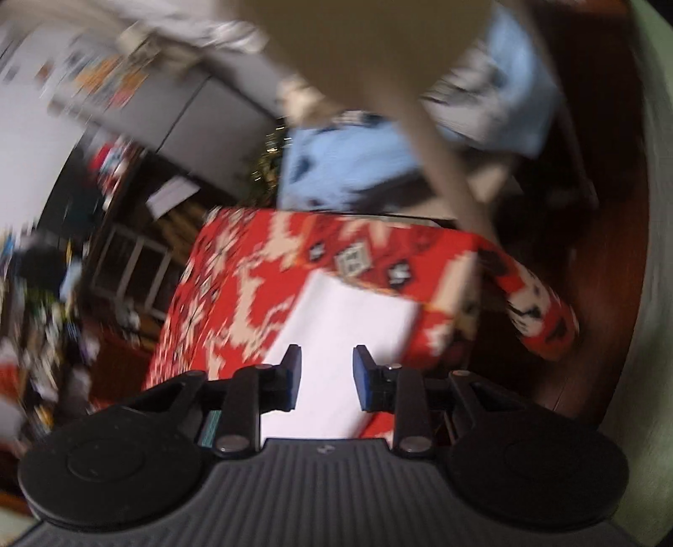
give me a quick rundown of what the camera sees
A dark two-fingered gripper is in front of a red cloth with light animal figures, with a plain white flat item lying on it. Behind it are some light blue fabric, grey cabinet-like panels and a cluttered shelf area, mostly blurred. The whole view is tilted.
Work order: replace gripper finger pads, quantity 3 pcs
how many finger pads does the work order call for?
3 pcs
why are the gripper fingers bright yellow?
They aren't yellow, the gripper fingers are black or very dark grey.
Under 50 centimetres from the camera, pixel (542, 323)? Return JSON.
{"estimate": true}
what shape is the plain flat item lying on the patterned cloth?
It looks roughly rectangular.
